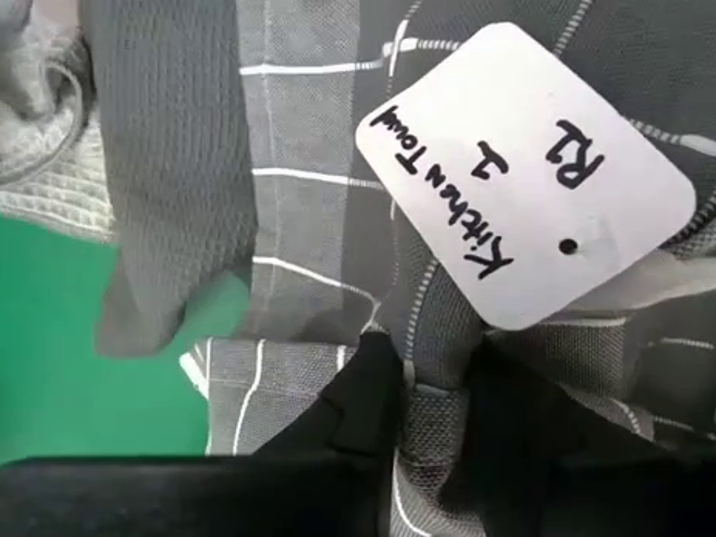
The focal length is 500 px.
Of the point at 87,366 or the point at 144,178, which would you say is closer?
the point at 144,178

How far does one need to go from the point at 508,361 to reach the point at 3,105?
23.0cm

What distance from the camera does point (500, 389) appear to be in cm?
7.6

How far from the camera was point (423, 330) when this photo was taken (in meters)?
0.091

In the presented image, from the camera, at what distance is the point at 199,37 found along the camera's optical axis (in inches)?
6.52

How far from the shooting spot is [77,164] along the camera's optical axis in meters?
0.232

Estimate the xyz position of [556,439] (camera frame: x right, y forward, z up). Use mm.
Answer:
(25, 61, -21)

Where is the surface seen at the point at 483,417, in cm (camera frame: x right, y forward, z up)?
(2.0, 7.9, -2.4)

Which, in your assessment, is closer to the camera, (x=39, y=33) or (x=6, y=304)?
(x=39, y=33)

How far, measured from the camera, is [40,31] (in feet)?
0.682

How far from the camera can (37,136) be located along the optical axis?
0.222 m

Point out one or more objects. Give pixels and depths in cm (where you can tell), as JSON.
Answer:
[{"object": "checked towel", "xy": [437, 394], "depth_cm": 9.0}, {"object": "white handwritten tag", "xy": [526, 173]}]

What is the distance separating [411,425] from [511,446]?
2.7cm

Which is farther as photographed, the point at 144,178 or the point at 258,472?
the point at 144,178

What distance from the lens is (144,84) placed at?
0.177 m

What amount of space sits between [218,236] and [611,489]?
172 mm

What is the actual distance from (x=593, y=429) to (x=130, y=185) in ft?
0.595

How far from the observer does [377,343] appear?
0.096 meters
